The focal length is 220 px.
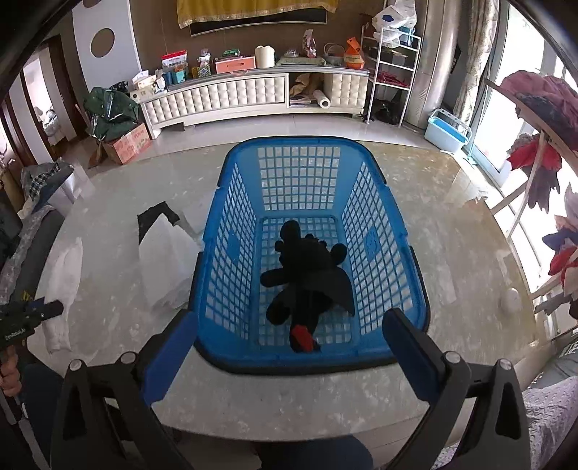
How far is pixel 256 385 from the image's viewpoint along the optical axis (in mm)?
213

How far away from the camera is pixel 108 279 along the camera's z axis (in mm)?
284

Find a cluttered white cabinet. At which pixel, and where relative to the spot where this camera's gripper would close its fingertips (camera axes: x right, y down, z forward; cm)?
(253, 93), offset (-24.9, -107.2, 109.5)

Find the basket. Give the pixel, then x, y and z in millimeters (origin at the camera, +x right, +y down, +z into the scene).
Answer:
(375, 231), at (91, -16, 223)

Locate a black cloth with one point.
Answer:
[152,216]

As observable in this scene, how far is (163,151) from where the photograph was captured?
1231 millimetres

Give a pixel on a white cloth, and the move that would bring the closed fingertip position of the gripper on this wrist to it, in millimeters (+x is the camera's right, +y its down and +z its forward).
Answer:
(164, 261), offset (-167, -17, 129)

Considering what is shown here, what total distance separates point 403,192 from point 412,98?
1480 millimetres

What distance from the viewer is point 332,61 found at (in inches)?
42.89

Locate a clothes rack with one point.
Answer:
(534, 172)

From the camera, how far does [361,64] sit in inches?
40.82

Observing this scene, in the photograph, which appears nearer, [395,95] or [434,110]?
[434,110]

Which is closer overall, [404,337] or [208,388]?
[404,337]

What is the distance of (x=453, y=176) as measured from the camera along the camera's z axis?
42.5 centimetres

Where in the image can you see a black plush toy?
[307, 275]

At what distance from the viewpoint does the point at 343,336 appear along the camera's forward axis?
0.24 m

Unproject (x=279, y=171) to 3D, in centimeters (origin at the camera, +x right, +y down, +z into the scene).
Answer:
(-1.4, -10.1, 28.5)

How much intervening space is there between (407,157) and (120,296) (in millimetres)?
658

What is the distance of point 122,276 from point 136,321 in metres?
0.09

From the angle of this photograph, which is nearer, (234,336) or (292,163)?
(234,336)

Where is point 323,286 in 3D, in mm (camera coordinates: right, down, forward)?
(34, 40, 217)

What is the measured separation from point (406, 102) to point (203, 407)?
6.247ft

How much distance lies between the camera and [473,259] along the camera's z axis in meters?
0.29
